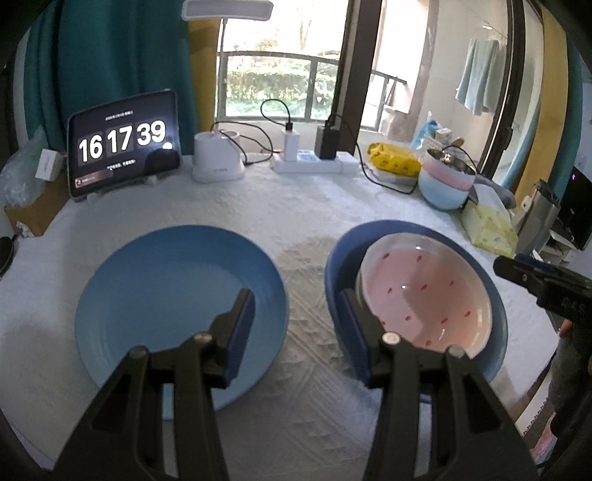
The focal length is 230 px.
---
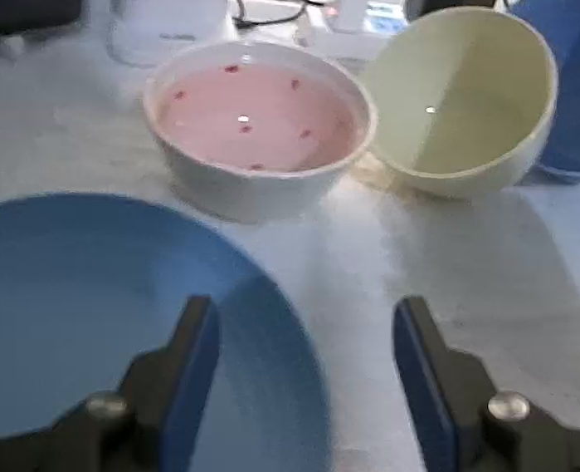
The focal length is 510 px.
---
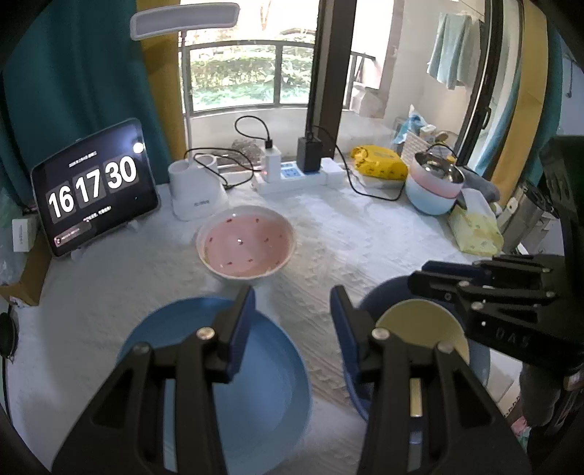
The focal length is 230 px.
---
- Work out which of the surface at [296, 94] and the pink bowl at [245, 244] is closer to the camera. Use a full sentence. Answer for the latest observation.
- Out of the surface at [296, 94] and the pink bowl at [245, 244], closest to the camera is the pink bowl at [245, 244].
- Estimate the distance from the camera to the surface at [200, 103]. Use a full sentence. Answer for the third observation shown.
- Looking through the camera, the surface at [200, 103] is about 55 inches away.
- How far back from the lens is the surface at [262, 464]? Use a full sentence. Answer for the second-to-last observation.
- From where the picture was taken, the surface at [262, 464] is about 7 inches away.
